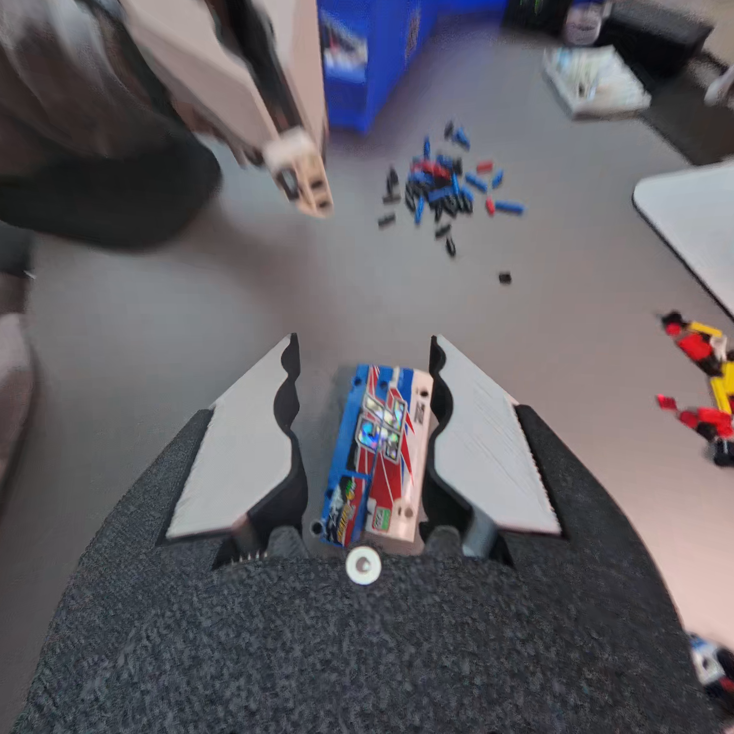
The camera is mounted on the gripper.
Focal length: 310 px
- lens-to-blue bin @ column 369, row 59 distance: 24cm
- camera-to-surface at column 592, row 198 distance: 27cm
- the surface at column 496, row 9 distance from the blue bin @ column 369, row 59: 35cm
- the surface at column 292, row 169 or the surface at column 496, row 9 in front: The surface at column 292, row 169
